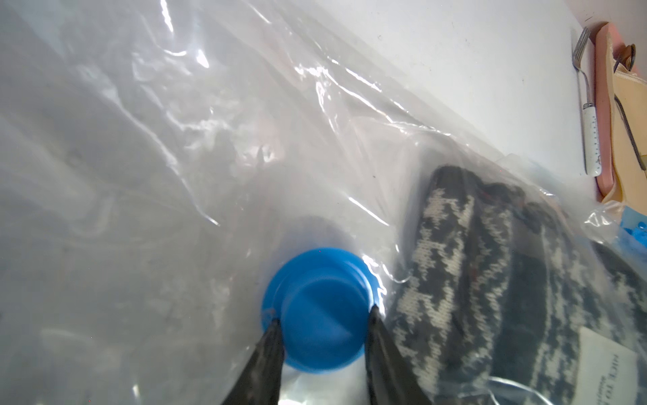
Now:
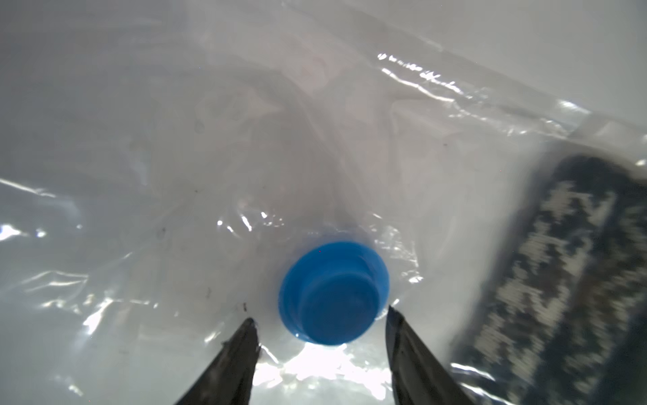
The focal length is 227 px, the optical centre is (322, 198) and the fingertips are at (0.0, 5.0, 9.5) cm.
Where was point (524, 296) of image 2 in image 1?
[419, 303]
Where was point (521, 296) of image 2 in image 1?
[417, 304]
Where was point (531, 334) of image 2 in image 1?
[429, 340]
